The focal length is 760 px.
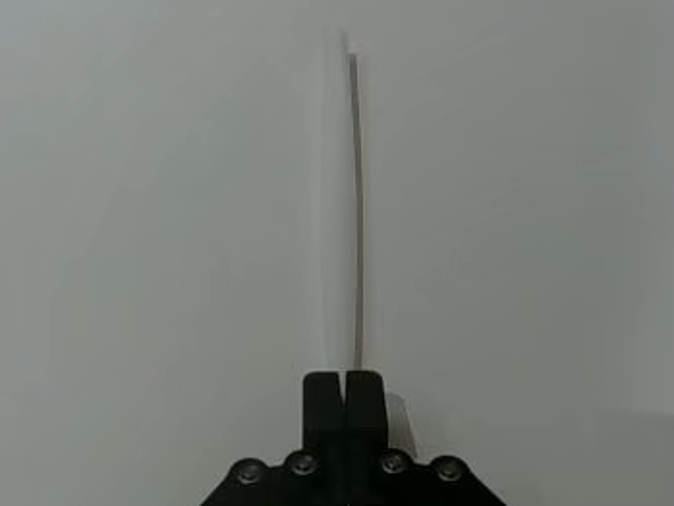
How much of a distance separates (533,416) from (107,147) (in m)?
0.145

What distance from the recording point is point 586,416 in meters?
0.183

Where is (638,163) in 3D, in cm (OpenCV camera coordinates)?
(8.9, -2.7, 22.9)

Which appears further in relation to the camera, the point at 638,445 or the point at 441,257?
the point at 441,257

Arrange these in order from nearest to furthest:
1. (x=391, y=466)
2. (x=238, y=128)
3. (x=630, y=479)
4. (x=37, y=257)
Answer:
(x=391, y=466)
(x=630, y=479)
(x=37, y=257)
(x=238, y=128)

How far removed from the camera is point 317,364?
7.42 inches

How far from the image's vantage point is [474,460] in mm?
176

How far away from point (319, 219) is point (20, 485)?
0.102 m

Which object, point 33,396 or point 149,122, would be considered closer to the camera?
point 33,396

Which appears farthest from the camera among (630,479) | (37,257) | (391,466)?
(37,257)

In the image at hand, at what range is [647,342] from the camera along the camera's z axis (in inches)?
7.69

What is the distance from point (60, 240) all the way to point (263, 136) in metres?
0.068

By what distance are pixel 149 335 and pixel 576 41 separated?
6.82 inches

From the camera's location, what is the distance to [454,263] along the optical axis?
0.207m

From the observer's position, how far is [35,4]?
26.8cm

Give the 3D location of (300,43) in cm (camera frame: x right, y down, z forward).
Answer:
(-1.3, -7.2, 25.8)

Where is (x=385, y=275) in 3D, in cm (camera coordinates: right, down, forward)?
(1.3, 0.6, 20.4)

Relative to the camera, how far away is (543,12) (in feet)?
0.883

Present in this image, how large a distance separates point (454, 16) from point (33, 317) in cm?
17.3

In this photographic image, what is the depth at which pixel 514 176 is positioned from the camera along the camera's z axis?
0.739 ft

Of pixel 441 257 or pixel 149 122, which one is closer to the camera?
pixel 441 257

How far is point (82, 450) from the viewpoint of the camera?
0.175 m

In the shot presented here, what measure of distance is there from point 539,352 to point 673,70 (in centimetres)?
12.0
